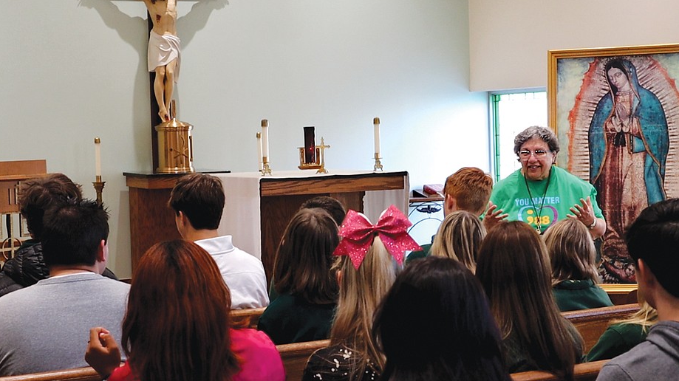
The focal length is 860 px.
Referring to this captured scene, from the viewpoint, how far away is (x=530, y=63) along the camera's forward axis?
9006mm

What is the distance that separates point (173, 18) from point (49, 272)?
5.51m

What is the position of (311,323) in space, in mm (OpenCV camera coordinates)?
(-96, 452, 2934)

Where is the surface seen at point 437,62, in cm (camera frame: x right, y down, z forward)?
(110, -143, 960)

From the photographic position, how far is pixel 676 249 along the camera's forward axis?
5.75 ft

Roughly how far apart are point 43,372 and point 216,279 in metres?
0.88

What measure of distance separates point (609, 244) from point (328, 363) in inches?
145

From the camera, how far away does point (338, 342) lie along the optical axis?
224 cm

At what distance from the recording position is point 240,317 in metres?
3.35

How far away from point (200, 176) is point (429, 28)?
631 centimetres

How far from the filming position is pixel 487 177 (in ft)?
13.3

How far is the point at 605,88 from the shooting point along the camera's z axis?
215 inches

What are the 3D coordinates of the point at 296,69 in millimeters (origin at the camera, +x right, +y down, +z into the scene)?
(-445, -1265, 8988)

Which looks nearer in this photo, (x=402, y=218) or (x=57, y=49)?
(x=402, y=218)

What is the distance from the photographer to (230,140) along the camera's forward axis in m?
8.62

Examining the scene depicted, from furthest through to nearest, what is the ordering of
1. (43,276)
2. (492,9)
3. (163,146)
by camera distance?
(492,9) → (163,146) → (43,276)

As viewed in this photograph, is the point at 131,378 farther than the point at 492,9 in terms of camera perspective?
No

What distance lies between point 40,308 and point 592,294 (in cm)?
200

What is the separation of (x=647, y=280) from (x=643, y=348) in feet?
0.58

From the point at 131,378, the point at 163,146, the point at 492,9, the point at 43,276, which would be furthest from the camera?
the point at 492,9

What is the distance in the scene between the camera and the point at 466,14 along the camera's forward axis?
9744mm

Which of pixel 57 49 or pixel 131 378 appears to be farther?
pixel 57 49

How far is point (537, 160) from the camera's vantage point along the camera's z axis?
4601 millimetres
